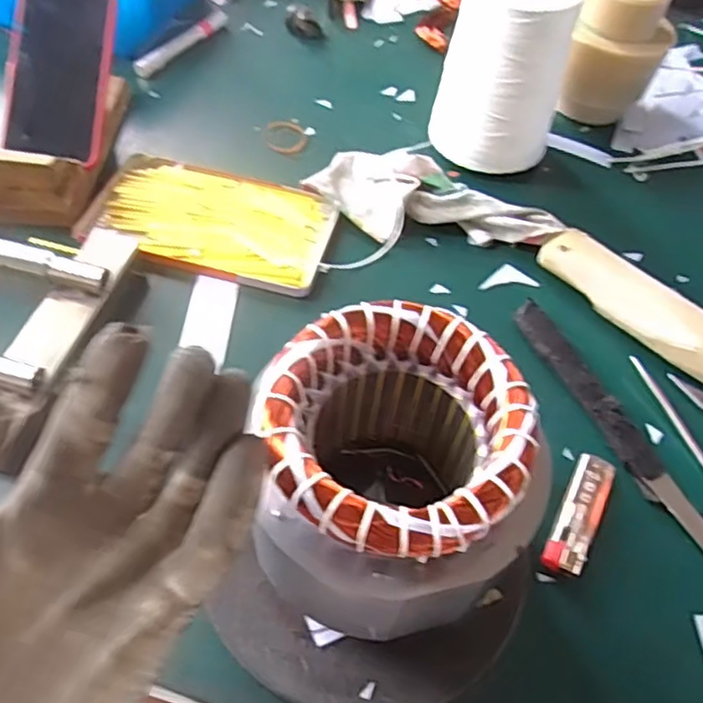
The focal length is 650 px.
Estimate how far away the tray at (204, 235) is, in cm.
55.8
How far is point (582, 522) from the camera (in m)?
0.419
